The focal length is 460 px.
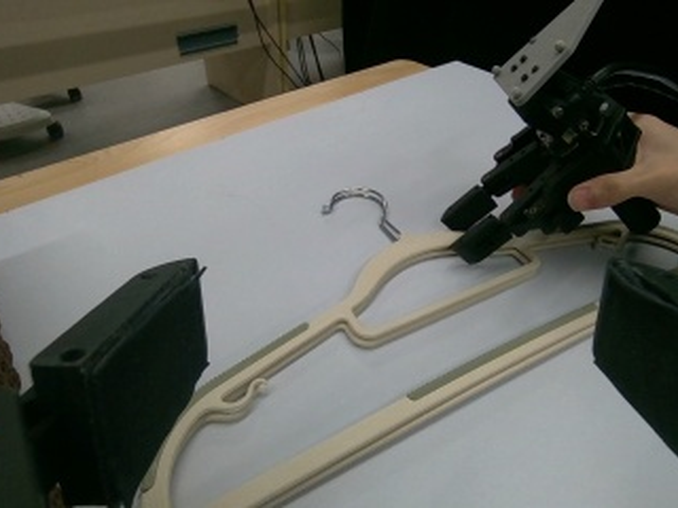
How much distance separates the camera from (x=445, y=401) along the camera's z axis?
0.826ft

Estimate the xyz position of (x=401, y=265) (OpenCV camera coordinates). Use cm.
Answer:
(4.6, 0.9, 33.6)

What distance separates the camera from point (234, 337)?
0.286 meters

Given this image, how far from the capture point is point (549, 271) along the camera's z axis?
334 millimetres

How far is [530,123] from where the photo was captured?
292 millimetres

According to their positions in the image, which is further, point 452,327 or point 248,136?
point 248,136

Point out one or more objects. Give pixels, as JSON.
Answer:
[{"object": "hanger", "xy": [401, 312]}]

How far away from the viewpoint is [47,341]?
281 mm

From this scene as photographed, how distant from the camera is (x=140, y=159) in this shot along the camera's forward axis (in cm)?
48.1

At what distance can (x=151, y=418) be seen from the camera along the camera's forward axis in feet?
0.251

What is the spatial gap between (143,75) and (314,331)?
90.08 inches

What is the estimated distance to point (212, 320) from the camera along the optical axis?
0.296 m

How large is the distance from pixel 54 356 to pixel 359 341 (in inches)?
8.99

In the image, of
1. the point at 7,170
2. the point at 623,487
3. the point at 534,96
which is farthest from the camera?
the point at 7,170

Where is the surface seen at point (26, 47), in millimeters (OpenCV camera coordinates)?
(-798, -528, 1189)

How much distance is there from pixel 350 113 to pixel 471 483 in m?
0.418

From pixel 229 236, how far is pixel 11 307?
149 millimetres

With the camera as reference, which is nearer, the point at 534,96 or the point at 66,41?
the point at 534,96
